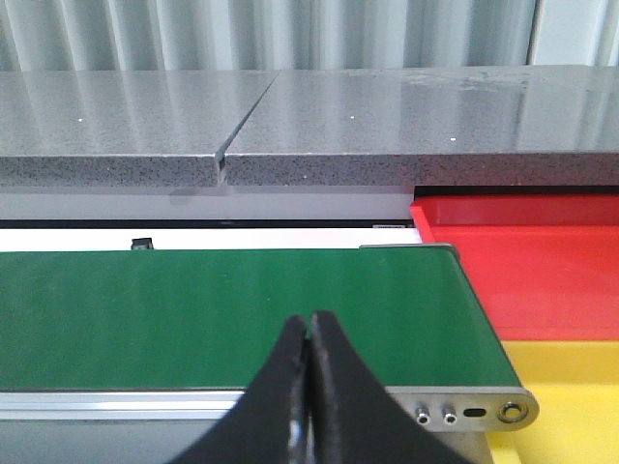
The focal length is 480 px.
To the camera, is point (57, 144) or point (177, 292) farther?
point (57, 144)

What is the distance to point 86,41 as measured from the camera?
1093mm

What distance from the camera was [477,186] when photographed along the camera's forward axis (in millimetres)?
544

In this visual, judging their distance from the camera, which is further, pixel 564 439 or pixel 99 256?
pixel 99 256

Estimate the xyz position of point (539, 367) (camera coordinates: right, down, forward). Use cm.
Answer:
(16.2, 10.2, 33.5)

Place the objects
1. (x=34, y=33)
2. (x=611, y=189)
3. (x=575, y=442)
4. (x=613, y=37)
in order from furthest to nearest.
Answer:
(x=34, y=33)
(x=613, y=37)
(x=611, y=189)
(x=575, y=442)

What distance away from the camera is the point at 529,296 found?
431 mm

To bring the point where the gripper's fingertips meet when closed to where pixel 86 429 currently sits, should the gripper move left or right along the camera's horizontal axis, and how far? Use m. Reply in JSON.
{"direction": "left", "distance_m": 0.125}

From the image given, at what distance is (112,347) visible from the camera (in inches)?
11.26

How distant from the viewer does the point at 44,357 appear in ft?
0.92

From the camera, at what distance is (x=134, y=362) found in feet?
0.90

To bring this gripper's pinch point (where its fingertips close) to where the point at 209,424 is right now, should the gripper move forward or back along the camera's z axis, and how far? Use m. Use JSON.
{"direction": "forward", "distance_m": 0.144}

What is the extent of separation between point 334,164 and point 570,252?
10.32 inches

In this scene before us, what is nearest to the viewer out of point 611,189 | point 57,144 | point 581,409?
point 581,409

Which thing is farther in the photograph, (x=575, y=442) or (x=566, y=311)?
(x=566, y=311)

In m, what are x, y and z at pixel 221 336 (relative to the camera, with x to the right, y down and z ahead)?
(-0.052, 0.071, 0.292)

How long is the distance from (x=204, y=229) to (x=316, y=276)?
0.858 ft

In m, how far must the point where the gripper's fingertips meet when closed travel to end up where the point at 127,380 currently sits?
0.18

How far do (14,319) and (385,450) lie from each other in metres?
0.32

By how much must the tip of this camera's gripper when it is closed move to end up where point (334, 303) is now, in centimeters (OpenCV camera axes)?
(1.6, 2.3, 20.4)

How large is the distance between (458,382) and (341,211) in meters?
0.33

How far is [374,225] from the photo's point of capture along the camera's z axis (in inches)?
22.57

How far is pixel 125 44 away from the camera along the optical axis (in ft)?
3.56

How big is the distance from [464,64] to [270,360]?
107.3cm

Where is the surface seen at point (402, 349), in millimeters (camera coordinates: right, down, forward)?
(56, 75, 277)

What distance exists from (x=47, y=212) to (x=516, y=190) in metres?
0.56

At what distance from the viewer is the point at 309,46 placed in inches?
42.78
